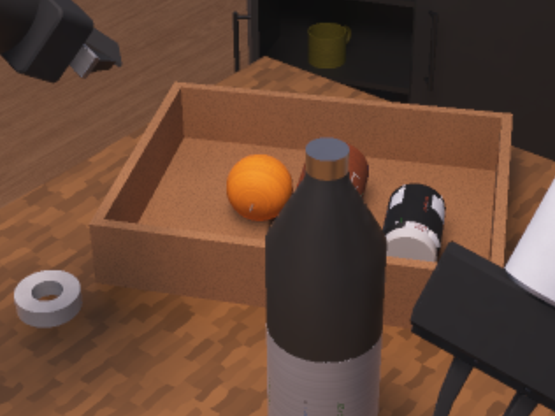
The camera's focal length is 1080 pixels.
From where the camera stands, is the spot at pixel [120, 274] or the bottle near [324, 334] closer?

the bottle near [324, 334]

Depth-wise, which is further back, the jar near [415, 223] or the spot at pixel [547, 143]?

the spot at pixel [547, 143]

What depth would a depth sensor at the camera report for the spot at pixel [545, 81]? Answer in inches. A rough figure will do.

~89 inches

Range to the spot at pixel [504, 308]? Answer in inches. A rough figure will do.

~26 inches

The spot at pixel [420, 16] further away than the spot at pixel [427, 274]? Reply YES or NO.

YES

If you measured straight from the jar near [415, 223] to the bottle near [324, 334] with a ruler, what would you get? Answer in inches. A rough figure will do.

~13 inches

